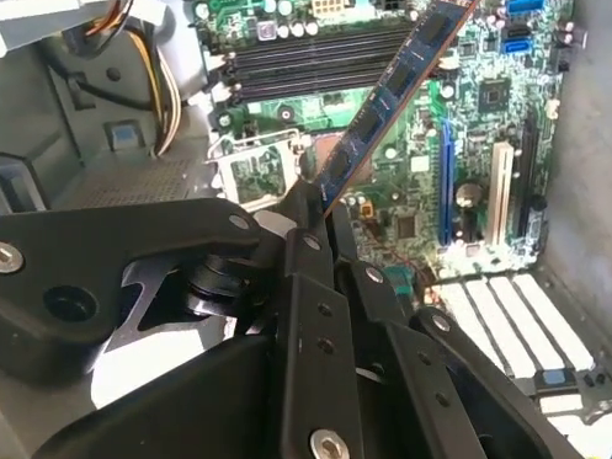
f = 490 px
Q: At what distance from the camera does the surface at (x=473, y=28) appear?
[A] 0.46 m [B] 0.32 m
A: B
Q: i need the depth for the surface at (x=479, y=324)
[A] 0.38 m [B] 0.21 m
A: A
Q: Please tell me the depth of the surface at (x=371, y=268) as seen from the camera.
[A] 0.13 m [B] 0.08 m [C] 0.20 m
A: A
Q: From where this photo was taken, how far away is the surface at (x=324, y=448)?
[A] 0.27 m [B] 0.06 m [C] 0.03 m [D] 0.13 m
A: B
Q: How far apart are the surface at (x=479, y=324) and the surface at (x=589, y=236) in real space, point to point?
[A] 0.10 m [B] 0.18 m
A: A
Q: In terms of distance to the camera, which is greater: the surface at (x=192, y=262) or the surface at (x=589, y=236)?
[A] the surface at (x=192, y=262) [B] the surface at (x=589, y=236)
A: B
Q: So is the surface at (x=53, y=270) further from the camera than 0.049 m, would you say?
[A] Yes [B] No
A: A
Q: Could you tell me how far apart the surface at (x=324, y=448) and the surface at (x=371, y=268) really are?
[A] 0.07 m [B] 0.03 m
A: A
